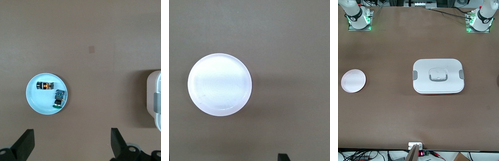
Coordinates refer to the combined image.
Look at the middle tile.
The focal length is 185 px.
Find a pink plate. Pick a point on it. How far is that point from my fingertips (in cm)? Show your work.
Where the fingertips would meet: pixel (225, 158), depth ≈ 16.4 cm
Pink plate: pixel (220, 91), depth ≈ 55.6 cm
Forward = object depth − fingertip depth = 55.6 − 16.4 = 39.2 cm
Right of the fingertips ≈ -3.9 cm
Down from the fingertips ≈ -5.9 cm
Total distance = √(forward² + right² + down²) = √(39.2² + (-3.9)² + (-5.9)²) = 39.8 cm
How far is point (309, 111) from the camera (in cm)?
57.0
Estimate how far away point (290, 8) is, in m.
0.51
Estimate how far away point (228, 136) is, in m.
0.59
